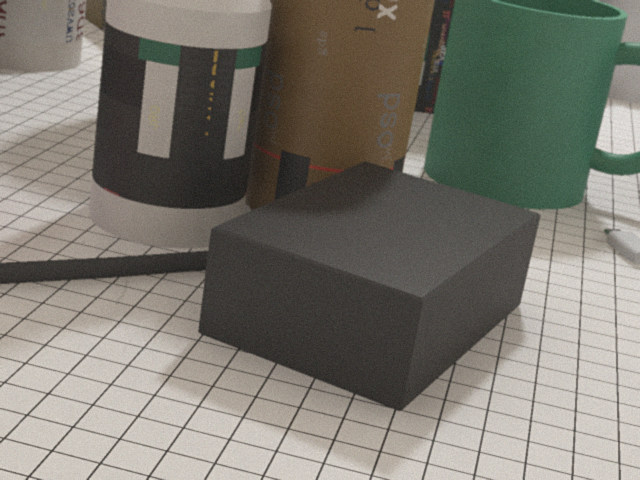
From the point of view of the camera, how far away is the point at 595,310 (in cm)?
42.9

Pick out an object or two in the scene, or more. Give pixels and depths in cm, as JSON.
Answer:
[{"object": "plug", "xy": [624, 243], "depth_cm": 48.6}]

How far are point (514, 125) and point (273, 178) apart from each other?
4.97 inches

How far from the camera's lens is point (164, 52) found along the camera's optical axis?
0.40 metres

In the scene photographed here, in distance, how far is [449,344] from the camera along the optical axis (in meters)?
0.36

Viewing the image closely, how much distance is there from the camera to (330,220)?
0.37 meters

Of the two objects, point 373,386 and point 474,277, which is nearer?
point 373,386

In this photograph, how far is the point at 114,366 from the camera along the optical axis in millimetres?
336

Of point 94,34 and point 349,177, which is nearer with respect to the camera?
point 349,177

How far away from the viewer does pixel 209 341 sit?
1.178 ft

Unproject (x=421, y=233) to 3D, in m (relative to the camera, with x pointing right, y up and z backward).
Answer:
(0.032, 0.002, -0.371)

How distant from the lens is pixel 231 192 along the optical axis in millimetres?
428

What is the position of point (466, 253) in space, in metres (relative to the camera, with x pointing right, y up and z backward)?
(0.044, -0.004, -0.361)

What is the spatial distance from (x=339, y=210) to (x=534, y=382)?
3.19 inches

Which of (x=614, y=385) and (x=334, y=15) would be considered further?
(x=334, y=15)

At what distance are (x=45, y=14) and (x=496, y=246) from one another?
0.33 m

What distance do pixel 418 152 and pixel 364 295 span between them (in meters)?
0.27

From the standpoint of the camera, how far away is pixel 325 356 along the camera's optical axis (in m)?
0.34
